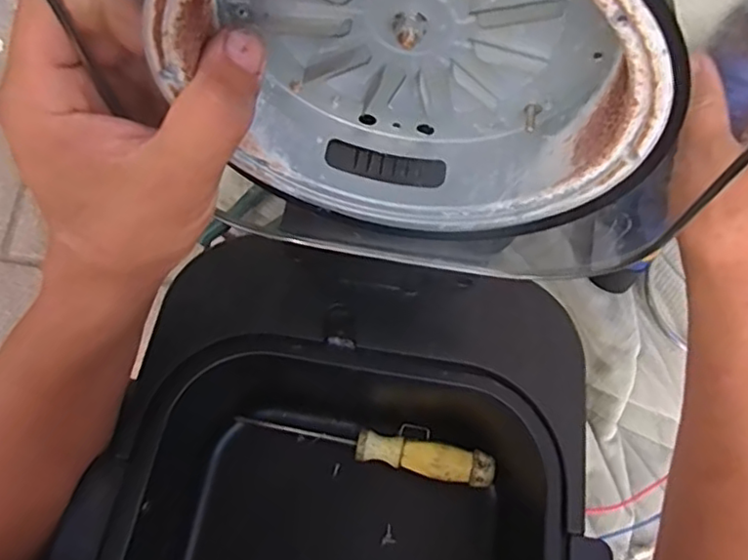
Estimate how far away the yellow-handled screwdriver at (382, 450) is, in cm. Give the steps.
Edge pixels: (240, 420), (495, 471)
Physical span across the line of sight ~ 19.9 cm
Apparent span = sqrt((495 - 240)**2 + (471 - 420)**2) = 260 px
Focal length ~ 620 px
Depth = focal length * physical span / apparent span = 620 * 19.9 / 260 = 47.5 cm
